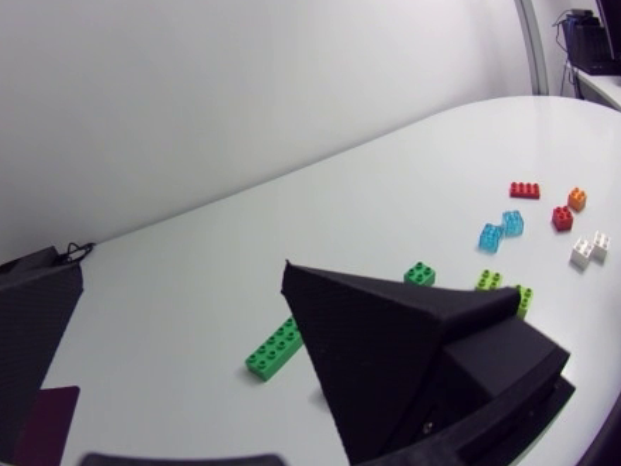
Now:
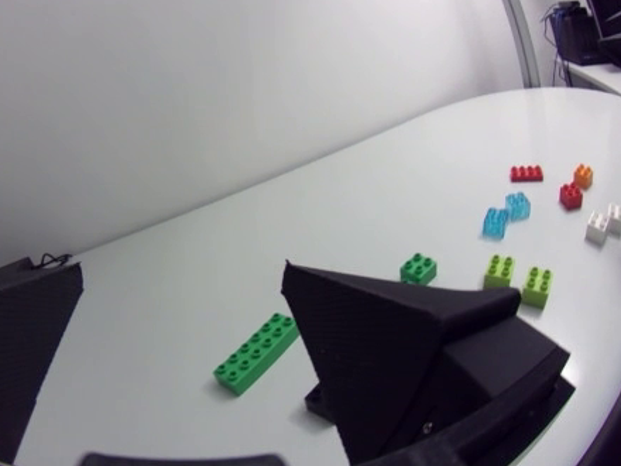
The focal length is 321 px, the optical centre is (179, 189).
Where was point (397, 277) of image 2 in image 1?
[400, 280]
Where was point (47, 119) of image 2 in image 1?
[69, 113]
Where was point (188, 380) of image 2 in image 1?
[220, 368]
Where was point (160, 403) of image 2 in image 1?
[197, 388]
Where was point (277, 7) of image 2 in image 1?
[296, 7]
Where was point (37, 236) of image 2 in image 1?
[59, 225]
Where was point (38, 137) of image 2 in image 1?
[61, 131]
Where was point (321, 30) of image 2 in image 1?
[337, 30]
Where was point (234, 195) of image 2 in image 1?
[251, 188]
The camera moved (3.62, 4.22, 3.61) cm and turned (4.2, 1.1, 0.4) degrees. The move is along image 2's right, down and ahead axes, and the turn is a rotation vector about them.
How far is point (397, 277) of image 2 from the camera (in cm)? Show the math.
Match in image 1: (400, 280)
Lens distortion: too large to triangulate
Depth by eye ≈ 28.7 cm
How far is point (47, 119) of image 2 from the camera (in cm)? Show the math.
Match in image 1: (69, 113)
Lens distortion: too large to triangulate
Depth by eye ≈ 75.6 cm
